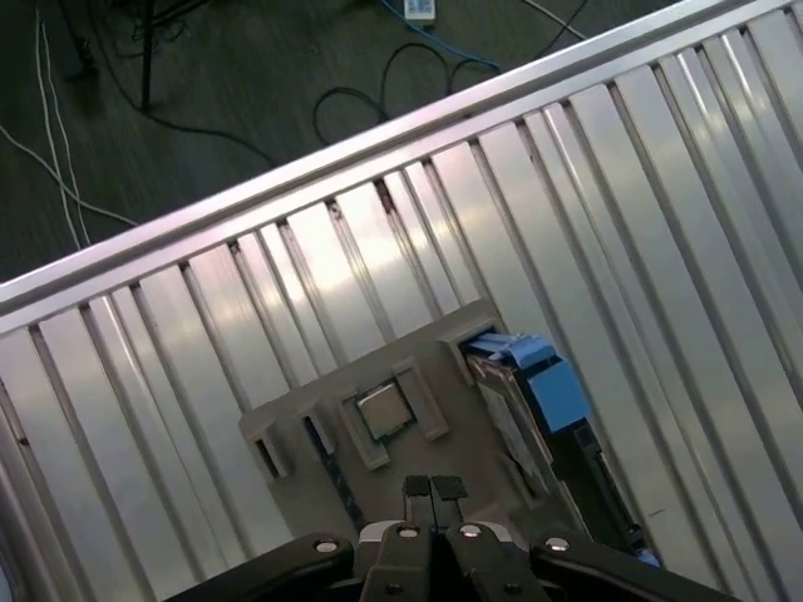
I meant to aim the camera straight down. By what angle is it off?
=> 4 deg
